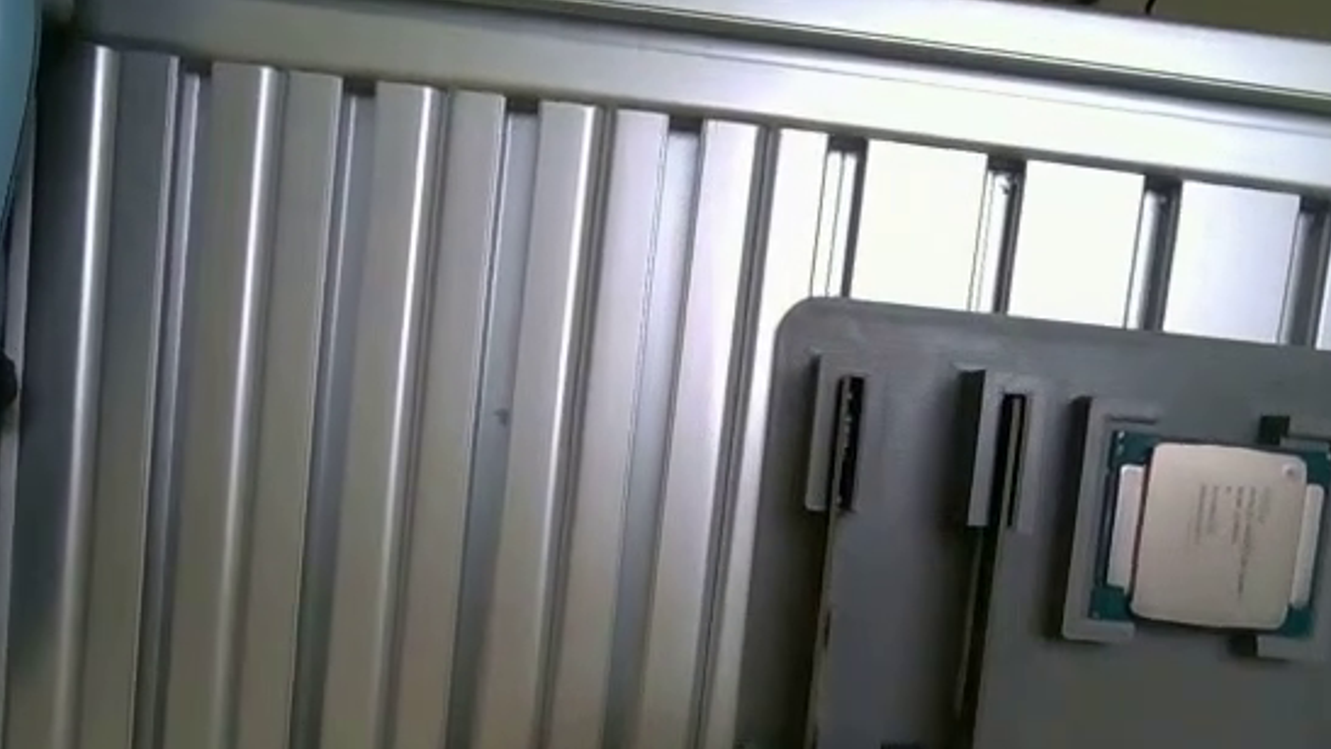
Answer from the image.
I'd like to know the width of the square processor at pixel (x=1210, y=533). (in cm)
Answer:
5.1 cm
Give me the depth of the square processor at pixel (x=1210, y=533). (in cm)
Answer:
22.1 cm
